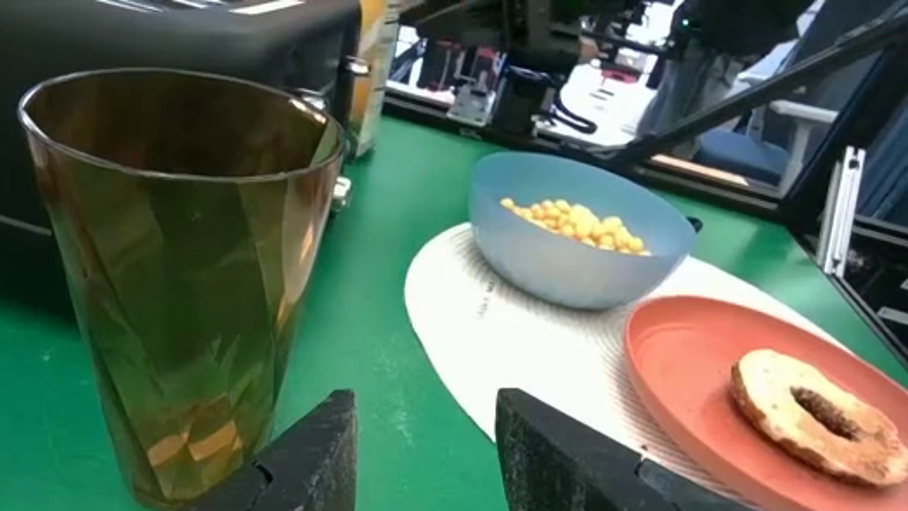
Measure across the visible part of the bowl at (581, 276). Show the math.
Actual span ≈ 14.7 cm
Edge pixels: (470, 200), (674, 268)
Span in the image = √((674 - 470)² + (268 - 200)²) = 215 px
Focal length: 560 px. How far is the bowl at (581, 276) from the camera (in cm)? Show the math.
Distance = focal length × actual span / span in the image = 560 × 14.7 / 215 = 38.3 cm
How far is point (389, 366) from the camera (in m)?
0.331
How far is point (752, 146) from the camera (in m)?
2.374
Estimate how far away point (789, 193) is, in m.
0.679
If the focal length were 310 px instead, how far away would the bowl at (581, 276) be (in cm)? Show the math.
Distance = focal length × actual span / span in the image = 310 × 14.7 / 215 = 21.2 cm
